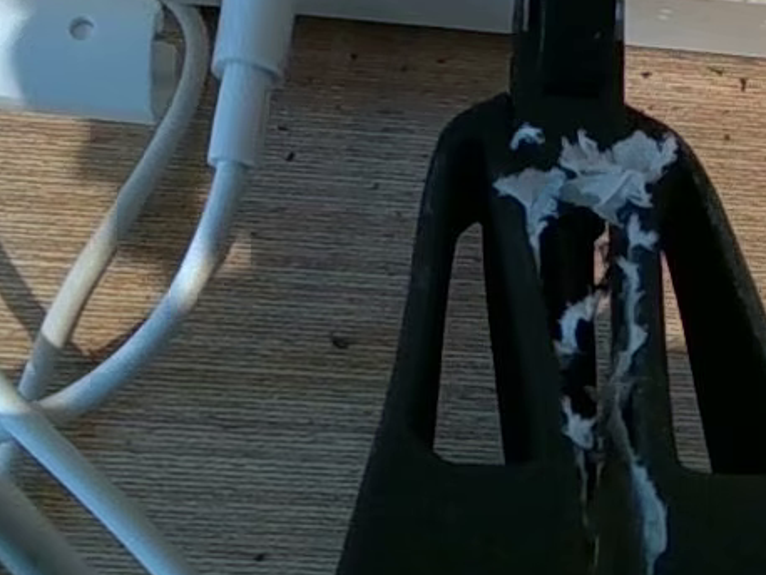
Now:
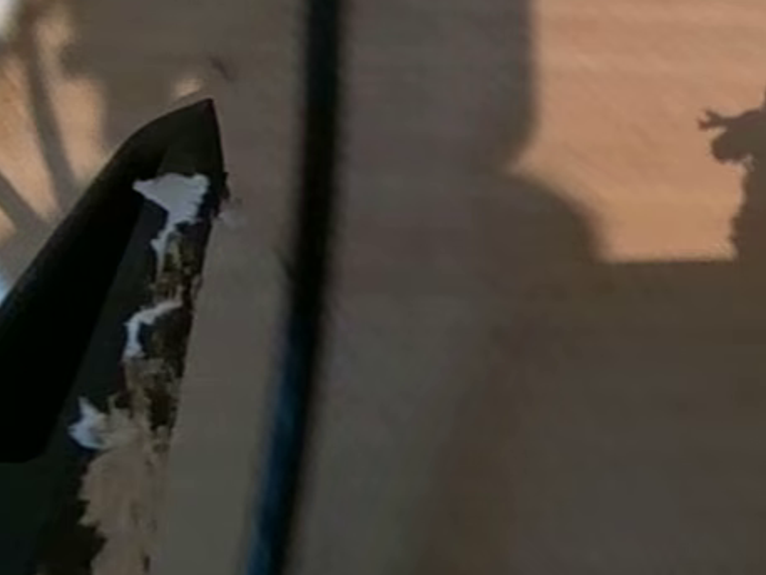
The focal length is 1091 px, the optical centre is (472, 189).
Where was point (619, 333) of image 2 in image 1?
out of view
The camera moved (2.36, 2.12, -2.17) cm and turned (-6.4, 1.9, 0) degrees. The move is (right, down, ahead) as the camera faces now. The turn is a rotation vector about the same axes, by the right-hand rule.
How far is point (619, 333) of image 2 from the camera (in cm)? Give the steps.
Same point in image 1: out of view, so can't triangulate
Estimated depth ~ 15.7 cm
